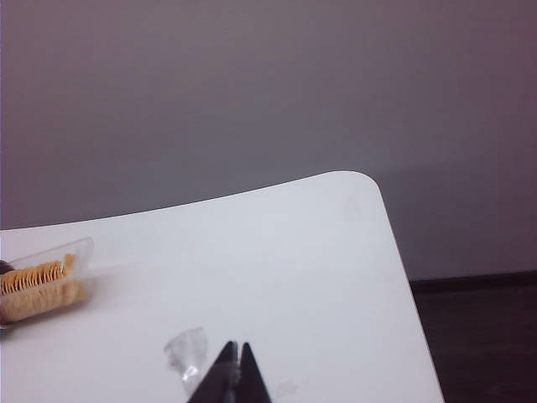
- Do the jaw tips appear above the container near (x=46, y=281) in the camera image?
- No.
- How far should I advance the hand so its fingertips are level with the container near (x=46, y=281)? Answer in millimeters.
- 204 mm.
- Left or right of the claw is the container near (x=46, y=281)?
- Left.
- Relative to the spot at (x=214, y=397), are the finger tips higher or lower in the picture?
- Higher.
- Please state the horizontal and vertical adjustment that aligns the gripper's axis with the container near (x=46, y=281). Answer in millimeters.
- Left by 211 mm, then down by 175 mm.
